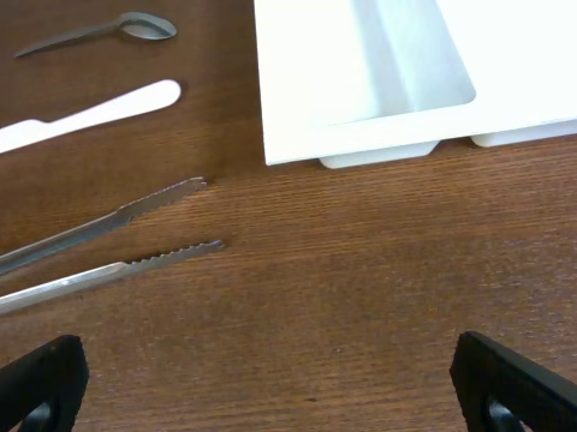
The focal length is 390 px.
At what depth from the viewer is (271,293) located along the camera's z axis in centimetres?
18.5

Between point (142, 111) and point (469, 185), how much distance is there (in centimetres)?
19.9

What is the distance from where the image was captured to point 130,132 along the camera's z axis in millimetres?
244

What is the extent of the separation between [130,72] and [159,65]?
0.071 ft

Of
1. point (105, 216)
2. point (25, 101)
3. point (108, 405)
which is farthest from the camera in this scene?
point (25, 101)

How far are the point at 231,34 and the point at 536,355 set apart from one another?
10.24 inches

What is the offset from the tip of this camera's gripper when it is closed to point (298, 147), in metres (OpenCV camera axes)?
(0.009, -0.063, 0.068)

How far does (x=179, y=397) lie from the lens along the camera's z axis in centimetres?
16.8

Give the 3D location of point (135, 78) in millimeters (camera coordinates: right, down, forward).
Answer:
(-107, -96, 267)

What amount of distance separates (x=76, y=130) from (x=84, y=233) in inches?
3.19

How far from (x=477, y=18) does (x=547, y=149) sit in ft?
0.337

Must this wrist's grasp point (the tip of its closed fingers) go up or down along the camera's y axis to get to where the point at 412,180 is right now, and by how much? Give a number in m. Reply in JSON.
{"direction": "up", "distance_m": 0.052}

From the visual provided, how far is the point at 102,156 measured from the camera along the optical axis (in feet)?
0.781

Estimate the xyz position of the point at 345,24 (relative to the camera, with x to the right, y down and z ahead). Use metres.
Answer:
(0.038, -0.129, 0.263)

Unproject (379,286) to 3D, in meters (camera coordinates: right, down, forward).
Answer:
(0.041, 0.032, 0.180)

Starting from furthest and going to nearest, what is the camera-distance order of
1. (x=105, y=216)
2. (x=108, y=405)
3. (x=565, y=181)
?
1. (x=105, y=216)
2. (x=565, y=181)
3. (x=108, y=405)

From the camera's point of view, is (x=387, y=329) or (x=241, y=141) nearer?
(x=387, y=329)

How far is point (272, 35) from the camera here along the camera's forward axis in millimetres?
193

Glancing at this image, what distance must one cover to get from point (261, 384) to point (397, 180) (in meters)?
0.120

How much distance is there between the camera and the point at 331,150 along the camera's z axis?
6.44 inches

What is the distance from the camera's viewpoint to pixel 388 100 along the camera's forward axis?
22.9 cm

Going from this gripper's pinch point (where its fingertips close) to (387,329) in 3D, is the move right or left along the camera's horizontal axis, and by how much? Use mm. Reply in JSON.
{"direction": "right", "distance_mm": 48}

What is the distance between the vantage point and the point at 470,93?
177 millimetres

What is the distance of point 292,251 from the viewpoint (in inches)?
7.62

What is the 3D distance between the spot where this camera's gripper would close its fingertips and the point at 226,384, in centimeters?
8.6

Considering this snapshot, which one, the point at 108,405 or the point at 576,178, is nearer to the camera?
the point at 108,405

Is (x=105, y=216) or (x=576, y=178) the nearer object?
(x=576, y=178)
